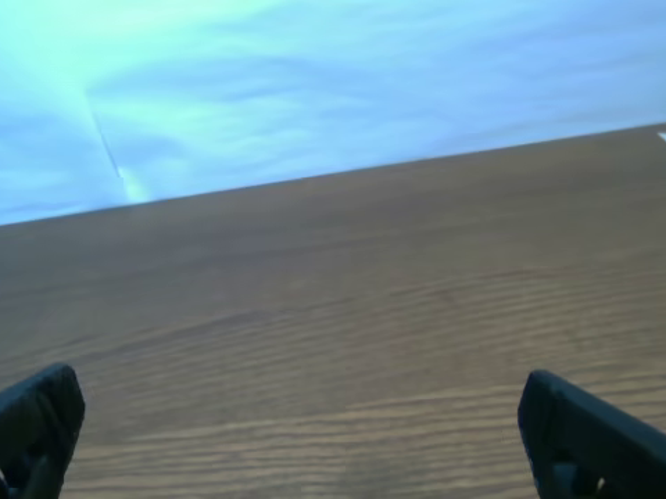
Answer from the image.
the depth at pixel [385, 390]?
a: 14.2 inches
b: 4.0 inches
c: 26.8 inches
d: 7.5 inches
Answer: a
Can you tell how far pixel [250, 380] is from the camera?
a: 14.8 inches
b: 32.0 inches
c: 6.8 inches
Answer: a
how far away is pixel [214, 415] from the camera in this shot
a: 13.9 inches
b: 8.6 inches
Answer: a
is pixel [67, 71] nearer to camera compared to pixel [108, 452]
a: Yes
b: No
Answer: b
Quick one: depth of pixel [336, 250]?
a: 20.2 inches
b: 2.6 inches
c: 5.1 inches
d: 10.1 inches
Answer: a
Say the depth of pixel [501, 344].
a: 32.9 inches
b: 15.3 inches
c: 7.1 inches
Answer: b
